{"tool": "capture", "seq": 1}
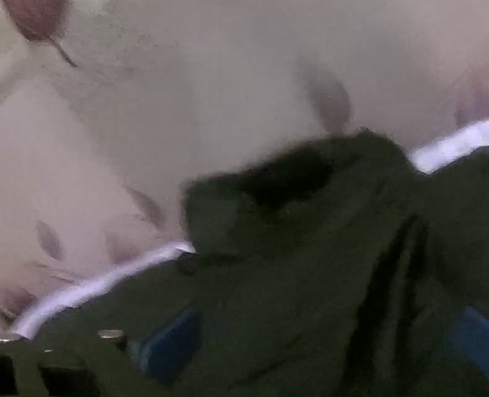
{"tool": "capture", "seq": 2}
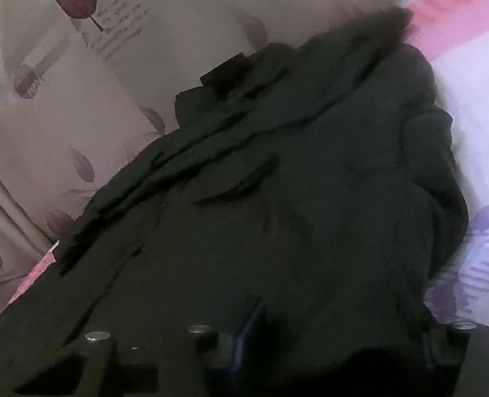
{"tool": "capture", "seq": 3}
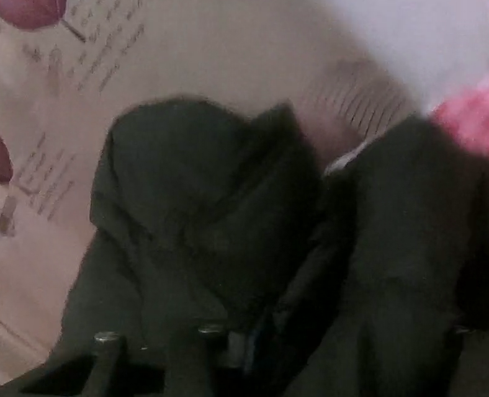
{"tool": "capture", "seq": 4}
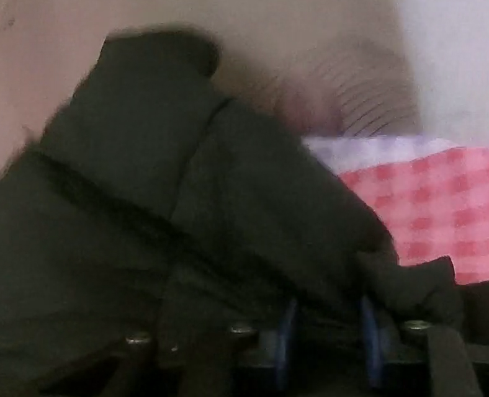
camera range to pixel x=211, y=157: 16.1 cm
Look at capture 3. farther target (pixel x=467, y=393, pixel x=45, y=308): pixel x=45, y=308
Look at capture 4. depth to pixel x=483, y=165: 27.2 cm
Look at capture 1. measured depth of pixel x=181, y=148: 50.1 cm
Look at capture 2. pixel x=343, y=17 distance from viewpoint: 68.5 cm
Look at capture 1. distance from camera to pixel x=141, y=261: 64.7 cm
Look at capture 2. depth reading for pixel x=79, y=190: 104.9 cm
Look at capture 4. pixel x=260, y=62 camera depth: 33.8 cm
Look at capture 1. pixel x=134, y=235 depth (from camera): 62.7 cm
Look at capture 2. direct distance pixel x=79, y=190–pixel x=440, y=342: 105.1 cm
